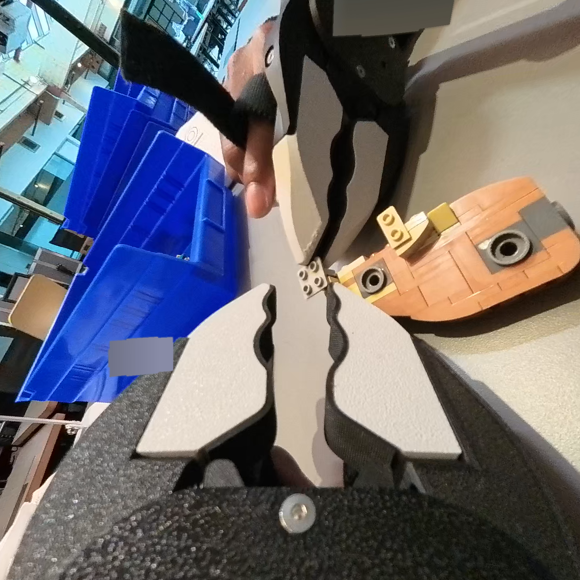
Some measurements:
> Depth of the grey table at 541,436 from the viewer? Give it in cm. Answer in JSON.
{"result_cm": 9}
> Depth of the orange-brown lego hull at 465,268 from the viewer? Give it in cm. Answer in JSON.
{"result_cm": 11}
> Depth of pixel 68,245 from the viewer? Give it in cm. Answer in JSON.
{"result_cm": 264}
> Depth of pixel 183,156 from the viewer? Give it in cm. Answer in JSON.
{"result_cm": 37}
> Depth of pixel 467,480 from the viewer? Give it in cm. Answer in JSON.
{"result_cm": 5}
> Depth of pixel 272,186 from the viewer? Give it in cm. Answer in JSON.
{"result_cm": 15}
